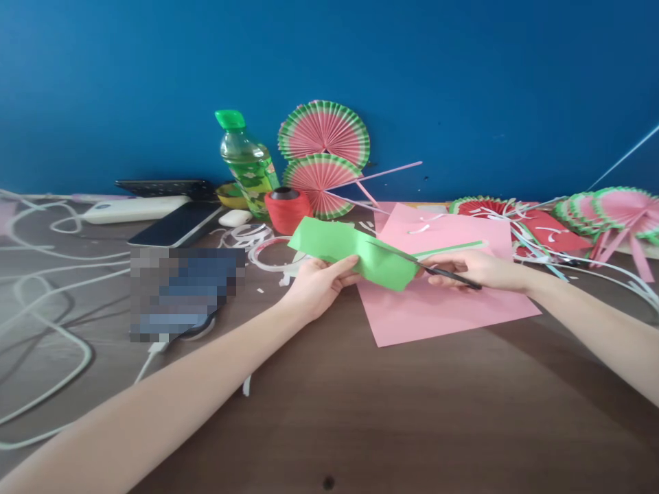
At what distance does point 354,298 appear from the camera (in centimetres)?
28.2

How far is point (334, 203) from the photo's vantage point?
40.5cm

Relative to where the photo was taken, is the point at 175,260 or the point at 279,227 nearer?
the point at 175,260

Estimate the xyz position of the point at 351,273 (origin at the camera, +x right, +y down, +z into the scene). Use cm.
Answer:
(2.8, 4.4, 27.2)

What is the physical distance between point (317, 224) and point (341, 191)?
8.54 inches

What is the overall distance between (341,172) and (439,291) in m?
0.295

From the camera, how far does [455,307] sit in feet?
0.815

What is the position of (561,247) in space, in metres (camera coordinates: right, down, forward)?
(0.373, 0.000, 0.299)

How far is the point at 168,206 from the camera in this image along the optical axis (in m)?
0.440

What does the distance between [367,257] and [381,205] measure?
217 mm

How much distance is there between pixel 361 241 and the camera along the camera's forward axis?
0.852 feet

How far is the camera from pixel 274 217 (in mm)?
369

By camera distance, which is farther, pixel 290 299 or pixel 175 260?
pixel 175 260

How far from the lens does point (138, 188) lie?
0.464 m

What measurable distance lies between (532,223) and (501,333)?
283 millimetres

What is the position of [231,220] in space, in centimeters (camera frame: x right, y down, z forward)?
(-16.8, -6.3, 42.1)

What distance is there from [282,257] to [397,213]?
22.5cm

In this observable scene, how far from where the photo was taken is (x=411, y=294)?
272 millimetres

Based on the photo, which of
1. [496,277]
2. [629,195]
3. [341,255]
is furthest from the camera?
[629,195]

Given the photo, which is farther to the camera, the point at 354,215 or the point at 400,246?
the point at 354,215

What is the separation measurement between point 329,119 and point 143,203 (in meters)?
0.381

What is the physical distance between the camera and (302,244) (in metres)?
0.274

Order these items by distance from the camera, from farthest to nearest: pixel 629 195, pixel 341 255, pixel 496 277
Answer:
1. pixel 629 195
2. pixel 341 255
3. pixel 496 277
